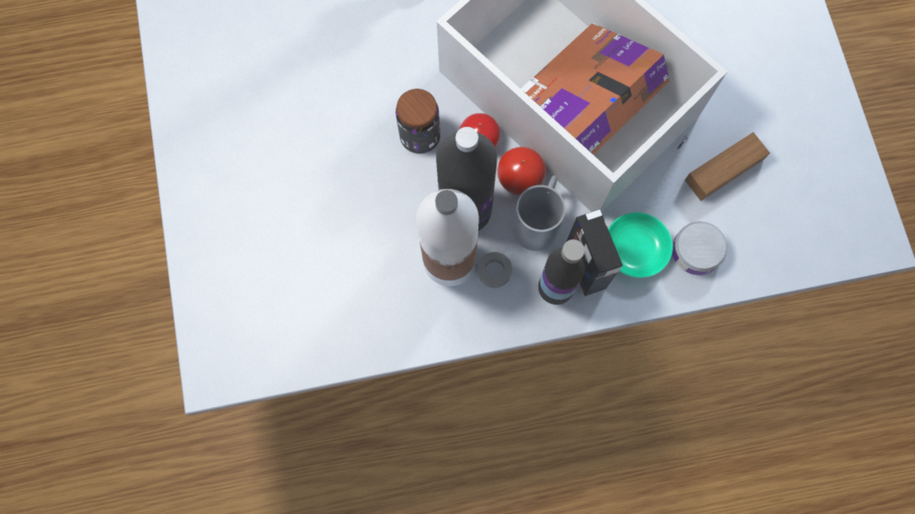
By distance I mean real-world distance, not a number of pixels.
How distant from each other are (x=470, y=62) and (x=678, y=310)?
0.525 m

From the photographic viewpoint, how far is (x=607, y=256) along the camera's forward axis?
4.215 ft

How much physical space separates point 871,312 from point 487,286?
1.168 metres

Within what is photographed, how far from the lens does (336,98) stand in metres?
1.526

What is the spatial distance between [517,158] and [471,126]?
0.317 ft

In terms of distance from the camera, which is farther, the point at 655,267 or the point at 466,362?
the point at 466,362

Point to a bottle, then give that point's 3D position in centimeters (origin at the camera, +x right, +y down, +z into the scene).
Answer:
(562, 273), at (15.4, 2.3, 127.0)

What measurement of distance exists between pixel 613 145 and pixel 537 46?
8.97 inches

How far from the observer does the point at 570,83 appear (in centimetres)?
143.4

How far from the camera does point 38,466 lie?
202.5 centimetres

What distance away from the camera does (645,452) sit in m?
2.027

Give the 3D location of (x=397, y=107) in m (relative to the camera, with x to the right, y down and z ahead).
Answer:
(-0.097, -0.239, 1.392)

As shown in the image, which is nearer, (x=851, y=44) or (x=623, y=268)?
(x=623, y=268)

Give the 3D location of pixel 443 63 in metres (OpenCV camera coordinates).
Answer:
(-0.024, -0.332, 1.493)

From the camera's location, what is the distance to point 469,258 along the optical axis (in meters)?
1.318

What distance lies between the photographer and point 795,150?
58.93 inches

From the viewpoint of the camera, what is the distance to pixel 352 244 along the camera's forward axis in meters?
1.457

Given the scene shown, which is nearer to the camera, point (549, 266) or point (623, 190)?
point (549, 266)
